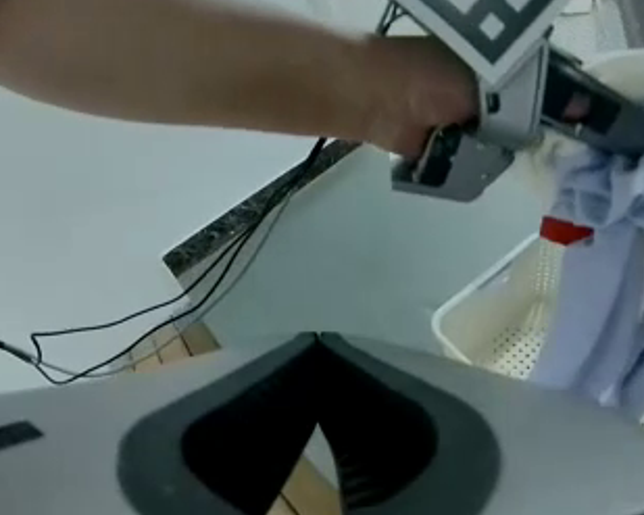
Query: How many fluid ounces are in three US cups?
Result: There are 24 US fluid ounces in three US cups.
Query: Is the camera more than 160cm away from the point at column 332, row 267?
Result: no
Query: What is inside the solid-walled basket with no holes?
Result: The basket actually has holes in it.
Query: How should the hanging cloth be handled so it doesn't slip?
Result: Pinch a thick fold firmly and lift slowly.
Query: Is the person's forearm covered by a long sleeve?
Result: No, the forearm is bare.
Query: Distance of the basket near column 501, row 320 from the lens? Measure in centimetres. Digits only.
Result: 48.1
